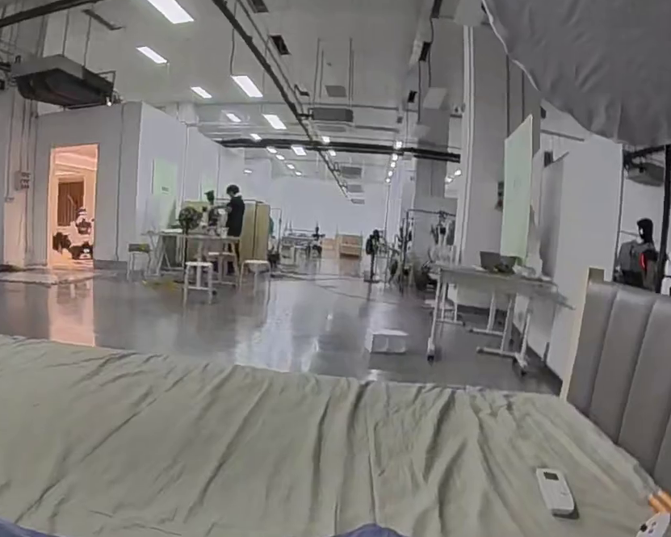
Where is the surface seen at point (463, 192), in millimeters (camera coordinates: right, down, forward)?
(1748, -1057, 6165)

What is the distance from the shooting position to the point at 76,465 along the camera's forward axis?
1.908ft

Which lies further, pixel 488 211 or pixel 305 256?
pixel 305 256

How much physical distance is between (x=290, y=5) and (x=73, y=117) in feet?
13.66

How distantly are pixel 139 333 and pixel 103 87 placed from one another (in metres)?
5.40

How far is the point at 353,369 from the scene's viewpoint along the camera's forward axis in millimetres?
3038

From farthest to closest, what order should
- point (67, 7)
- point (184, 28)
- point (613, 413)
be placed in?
point (184, 28), point (67, 7), point (613, 413)

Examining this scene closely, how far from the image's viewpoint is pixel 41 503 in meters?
0.47

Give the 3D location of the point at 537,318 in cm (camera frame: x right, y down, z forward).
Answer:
(181.3, 38.0, 388.4)

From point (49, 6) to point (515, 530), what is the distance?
21.147 ft

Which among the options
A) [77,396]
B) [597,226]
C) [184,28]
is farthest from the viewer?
[184,28]

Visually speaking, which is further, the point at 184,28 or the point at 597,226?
the point at 184,28

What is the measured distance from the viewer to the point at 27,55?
6065 mm

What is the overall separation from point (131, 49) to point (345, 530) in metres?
8.41

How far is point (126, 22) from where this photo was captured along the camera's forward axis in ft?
21.27

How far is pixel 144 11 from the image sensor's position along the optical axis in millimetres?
6296

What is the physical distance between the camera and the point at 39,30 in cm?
594.8

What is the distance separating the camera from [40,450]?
1.962 feet

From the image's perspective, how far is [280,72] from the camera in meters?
7.87

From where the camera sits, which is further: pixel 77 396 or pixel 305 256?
pixel 305 256

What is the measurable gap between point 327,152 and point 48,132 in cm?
493.0

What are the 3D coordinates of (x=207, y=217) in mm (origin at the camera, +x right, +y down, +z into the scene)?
(-1931, -818, 6881)

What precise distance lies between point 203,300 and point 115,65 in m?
4.96
